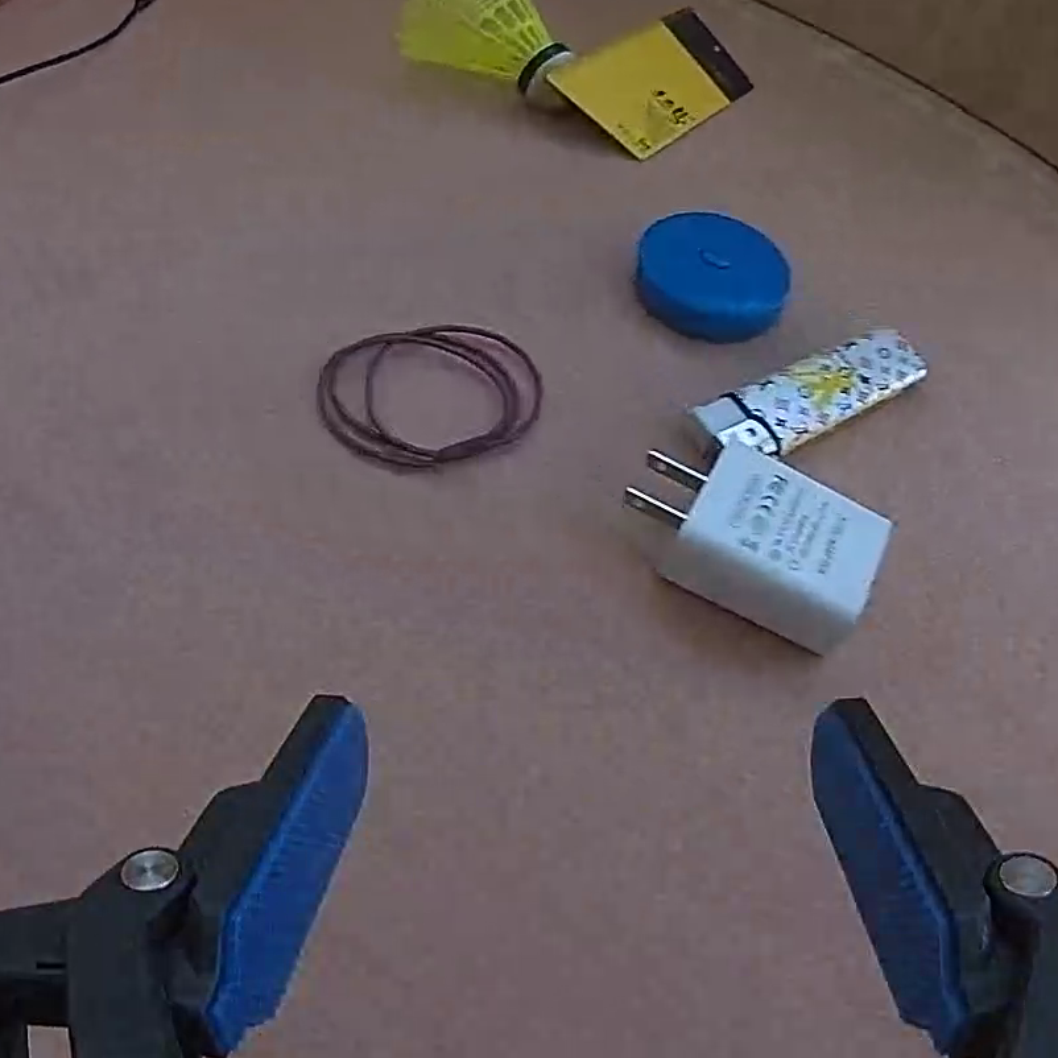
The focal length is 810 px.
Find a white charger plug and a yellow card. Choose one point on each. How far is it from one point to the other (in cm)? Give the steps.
White charger plug: at (768, 544), depth ≈ 18.2 cm
Yellow card: at (658, 79), depth ≈ 30.2 cm
Offset across the image ≈ 18.2 cm
Depth offset = 30.2 - 18.2 = 12.0 cm
Distance = √(offset across the image² + depth offset²) = √(18.2² + 12.0²) = 21.8 cm
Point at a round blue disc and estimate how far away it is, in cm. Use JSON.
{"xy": [710, 276], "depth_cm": 24.1}
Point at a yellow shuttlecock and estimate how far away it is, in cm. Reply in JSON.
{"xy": [467, 15], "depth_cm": 27.9}
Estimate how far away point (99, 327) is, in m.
0.225
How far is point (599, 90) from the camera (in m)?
0.287
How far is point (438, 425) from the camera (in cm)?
21.7
